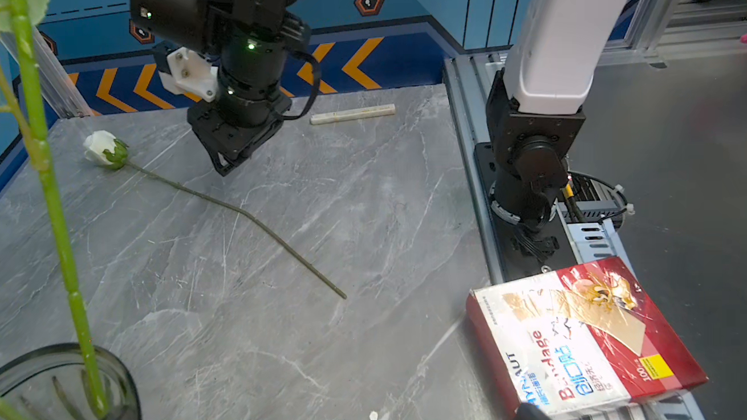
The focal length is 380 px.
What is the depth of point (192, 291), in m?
0.443
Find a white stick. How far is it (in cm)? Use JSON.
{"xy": [382, 110], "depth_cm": 59.1}
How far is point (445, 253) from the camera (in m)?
0.427
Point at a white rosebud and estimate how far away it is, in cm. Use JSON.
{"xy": [105, 150], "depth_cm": 57.3}
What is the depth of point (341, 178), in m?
0.522
